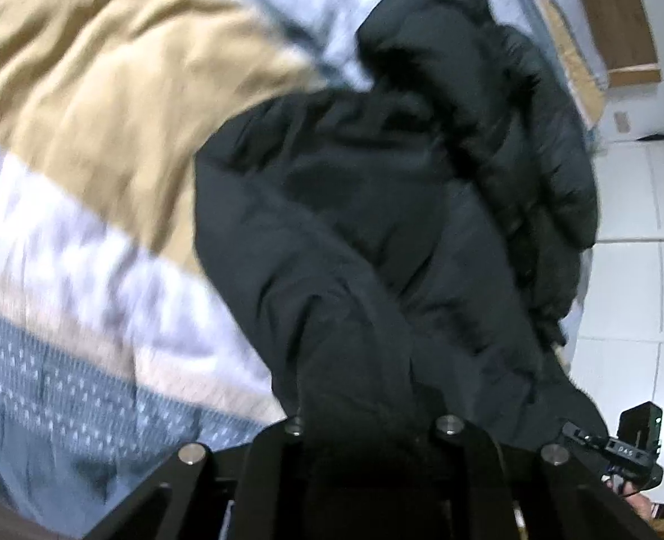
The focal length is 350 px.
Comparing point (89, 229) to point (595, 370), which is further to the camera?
point (595, 370)

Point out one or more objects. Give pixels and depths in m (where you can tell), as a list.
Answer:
- striped duvet [70,171]
- black puffer jacket [379,227]: 0.205 m

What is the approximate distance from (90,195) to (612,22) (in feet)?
6.660

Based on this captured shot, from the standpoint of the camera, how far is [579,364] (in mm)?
1298

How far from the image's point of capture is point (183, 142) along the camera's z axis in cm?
18.3

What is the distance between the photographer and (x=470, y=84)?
0.235 meters

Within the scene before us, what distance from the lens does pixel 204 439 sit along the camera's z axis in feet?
0.613

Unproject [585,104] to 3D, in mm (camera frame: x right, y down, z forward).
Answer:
(1100, -746, 1097)

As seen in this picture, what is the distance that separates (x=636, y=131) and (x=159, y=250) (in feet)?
8.185

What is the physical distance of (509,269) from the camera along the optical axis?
285 millimetres

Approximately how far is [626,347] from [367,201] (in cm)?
169.2

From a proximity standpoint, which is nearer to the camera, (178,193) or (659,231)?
(178,193)

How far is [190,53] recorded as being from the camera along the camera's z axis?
0.178m

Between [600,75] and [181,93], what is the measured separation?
1790 mm

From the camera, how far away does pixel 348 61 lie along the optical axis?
0.258 metres

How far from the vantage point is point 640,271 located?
1221mm

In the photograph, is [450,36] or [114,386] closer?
[114,386]

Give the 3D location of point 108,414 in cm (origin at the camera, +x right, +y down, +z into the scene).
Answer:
(-12.9, 8.0, 15.2)
